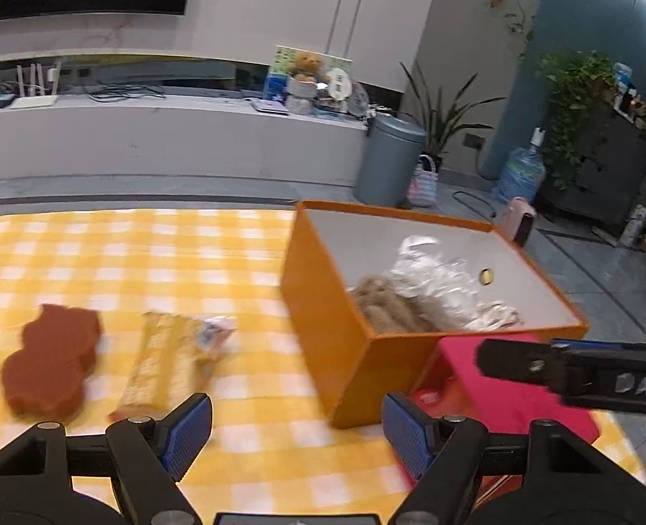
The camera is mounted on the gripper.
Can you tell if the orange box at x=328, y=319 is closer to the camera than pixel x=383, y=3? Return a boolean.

True

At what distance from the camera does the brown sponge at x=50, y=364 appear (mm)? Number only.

275

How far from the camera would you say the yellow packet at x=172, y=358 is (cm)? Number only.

30.9

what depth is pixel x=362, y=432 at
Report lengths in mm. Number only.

344

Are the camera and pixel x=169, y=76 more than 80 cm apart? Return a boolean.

True

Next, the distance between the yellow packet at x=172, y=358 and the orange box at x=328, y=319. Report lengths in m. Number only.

0.134

